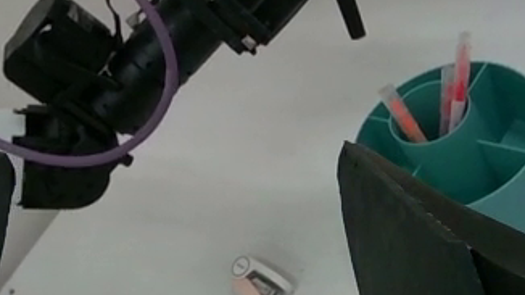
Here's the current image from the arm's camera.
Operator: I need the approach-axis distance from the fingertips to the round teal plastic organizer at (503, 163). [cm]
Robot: 15.9
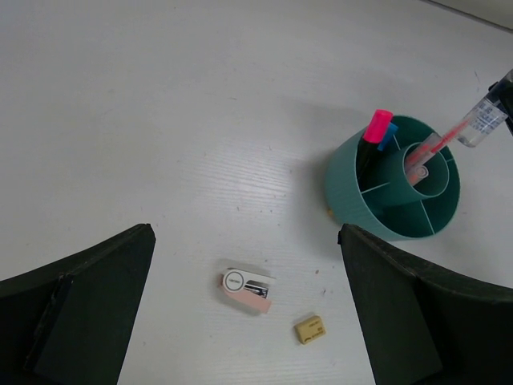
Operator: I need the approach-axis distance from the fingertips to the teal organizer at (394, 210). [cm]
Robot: 15.6
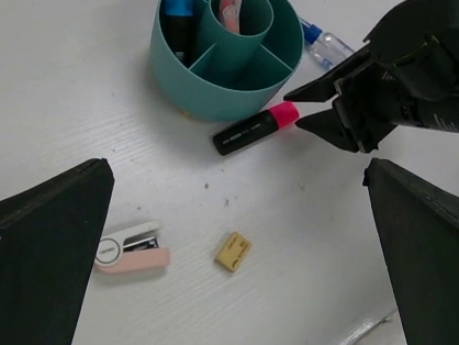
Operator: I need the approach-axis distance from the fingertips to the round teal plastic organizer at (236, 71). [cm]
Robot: 23.5
